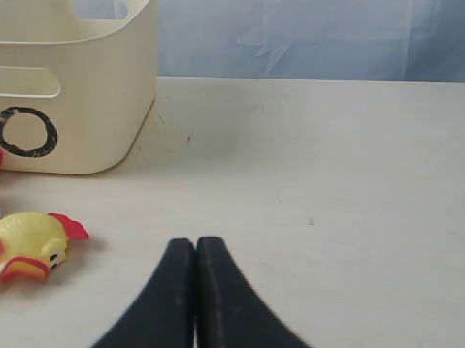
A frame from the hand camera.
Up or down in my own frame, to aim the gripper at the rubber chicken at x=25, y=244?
Down

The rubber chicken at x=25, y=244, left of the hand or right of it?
Left

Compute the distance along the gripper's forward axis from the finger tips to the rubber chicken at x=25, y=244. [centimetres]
Roughly 20.3 centimetres

